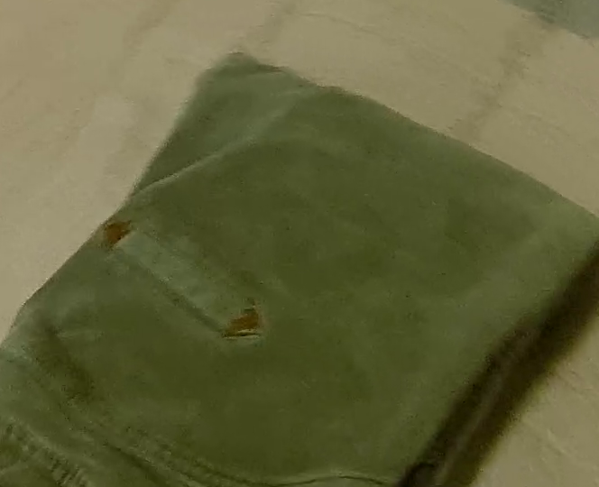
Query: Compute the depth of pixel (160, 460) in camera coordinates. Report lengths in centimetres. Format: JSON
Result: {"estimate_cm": 24.6}
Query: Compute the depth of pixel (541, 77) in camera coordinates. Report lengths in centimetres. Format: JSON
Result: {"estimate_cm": 35.1}
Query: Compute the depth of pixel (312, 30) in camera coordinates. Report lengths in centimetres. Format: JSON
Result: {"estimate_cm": 42.8}
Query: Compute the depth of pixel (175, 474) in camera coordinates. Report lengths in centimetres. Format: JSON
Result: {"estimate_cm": 24.1}
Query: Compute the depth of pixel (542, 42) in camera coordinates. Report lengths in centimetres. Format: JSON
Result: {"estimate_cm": 36.4}
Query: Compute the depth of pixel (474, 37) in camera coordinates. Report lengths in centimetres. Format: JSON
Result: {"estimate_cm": 37.1}
